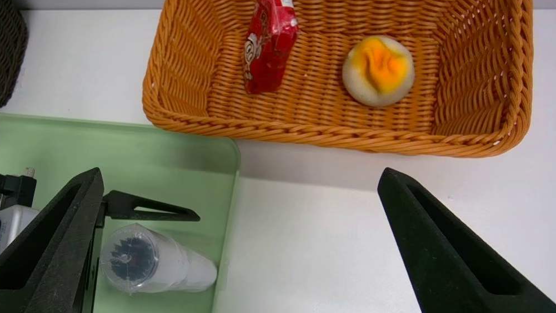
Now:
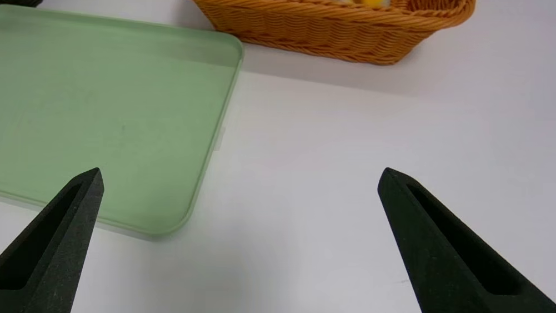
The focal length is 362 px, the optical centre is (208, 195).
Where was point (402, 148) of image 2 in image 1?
hidden
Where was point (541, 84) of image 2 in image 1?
out of view
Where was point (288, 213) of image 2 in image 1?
out of view
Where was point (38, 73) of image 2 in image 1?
hidden
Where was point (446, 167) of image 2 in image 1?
hidden
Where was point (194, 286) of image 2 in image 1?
out of view
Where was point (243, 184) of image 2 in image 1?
out of view
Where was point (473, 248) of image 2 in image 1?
on the gripper
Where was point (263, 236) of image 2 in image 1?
out of view
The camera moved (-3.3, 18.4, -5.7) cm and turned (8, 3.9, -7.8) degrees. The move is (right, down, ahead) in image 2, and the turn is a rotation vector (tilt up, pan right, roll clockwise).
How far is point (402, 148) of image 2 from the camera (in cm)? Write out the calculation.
In image 1: hidden, so can't triangulate
Depth ≈ 36.6 cm
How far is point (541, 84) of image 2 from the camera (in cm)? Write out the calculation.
In image 1: out of view, so can't triangulate
Depth ≈ 38.6 cm
